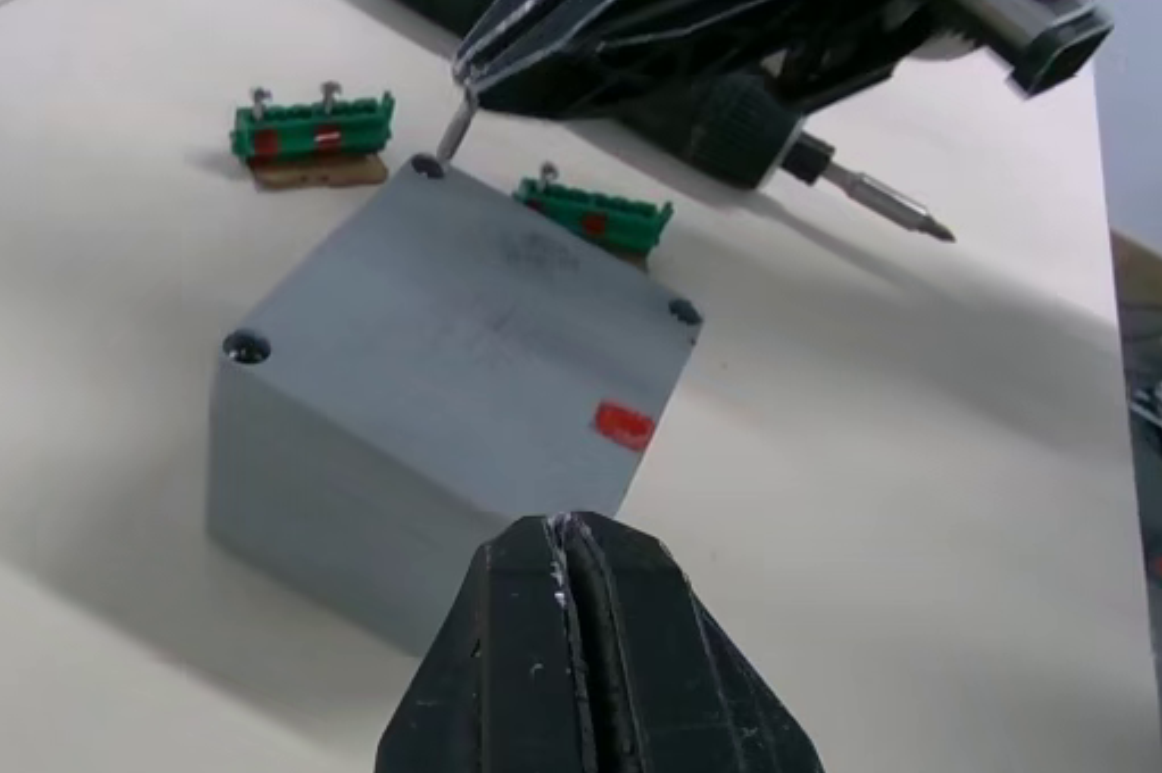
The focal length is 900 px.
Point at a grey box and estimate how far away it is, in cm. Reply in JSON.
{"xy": [455, 373], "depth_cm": 15.7}
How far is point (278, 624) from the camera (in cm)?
16.9
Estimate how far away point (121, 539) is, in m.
0.169
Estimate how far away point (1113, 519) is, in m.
0.266
